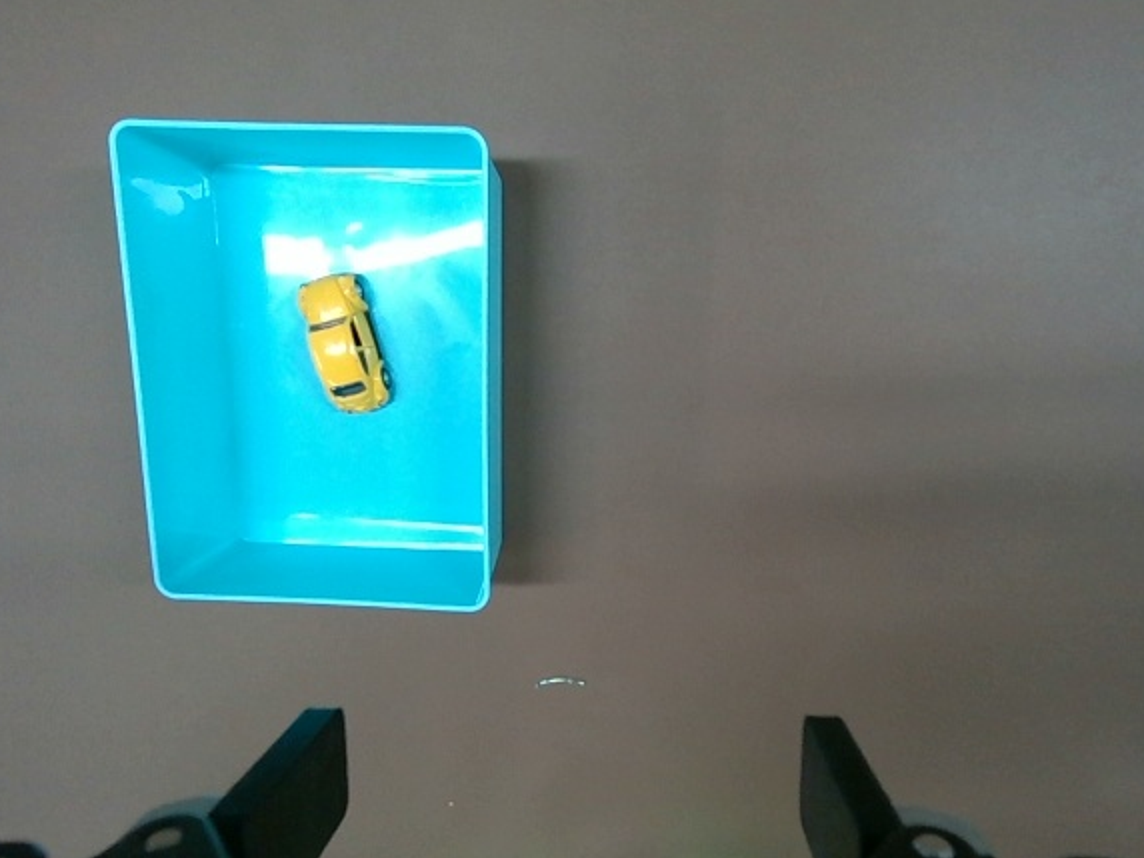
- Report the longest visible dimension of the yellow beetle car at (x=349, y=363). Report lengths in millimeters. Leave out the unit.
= 102
